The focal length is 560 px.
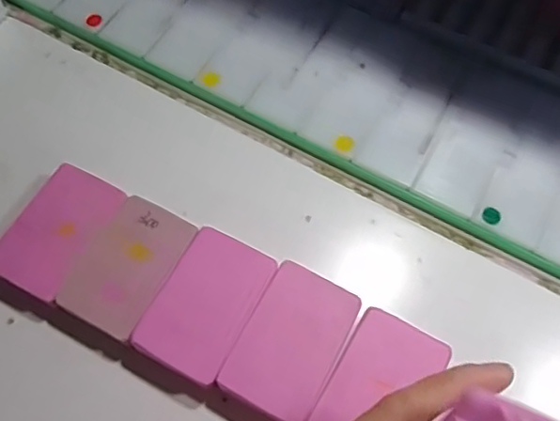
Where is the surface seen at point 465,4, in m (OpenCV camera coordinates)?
(0.133, -0.148, 0.402)

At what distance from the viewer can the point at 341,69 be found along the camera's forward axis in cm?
36.3

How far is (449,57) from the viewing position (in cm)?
36.9

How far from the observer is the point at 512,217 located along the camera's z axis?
320 millimetres

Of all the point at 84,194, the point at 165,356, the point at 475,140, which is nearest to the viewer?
the point at 165,356

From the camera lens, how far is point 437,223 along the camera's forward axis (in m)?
0.33

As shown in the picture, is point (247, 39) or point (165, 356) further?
point (247, 39)

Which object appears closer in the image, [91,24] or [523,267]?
[523,267]

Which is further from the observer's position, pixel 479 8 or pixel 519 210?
pixel 479 8

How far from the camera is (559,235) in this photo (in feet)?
1.04

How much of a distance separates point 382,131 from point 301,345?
14.4cm

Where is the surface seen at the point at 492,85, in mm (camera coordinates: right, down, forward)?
(137, -81, 361)

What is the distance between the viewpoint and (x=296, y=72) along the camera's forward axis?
36.1cm

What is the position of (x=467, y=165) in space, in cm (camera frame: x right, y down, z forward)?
(11.2, -2.7, 33.6)

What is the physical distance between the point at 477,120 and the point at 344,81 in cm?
8.7

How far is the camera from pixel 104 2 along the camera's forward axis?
38.0 cm

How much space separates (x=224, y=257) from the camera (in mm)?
295

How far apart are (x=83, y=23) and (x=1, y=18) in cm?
5.5

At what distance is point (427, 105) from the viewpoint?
353mm

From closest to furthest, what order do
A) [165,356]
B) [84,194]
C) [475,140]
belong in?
[165,356] < [84,194] < [475,140]

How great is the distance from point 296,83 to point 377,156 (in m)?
0.07

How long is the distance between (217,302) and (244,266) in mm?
23

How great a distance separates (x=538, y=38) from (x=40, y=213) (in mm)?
344
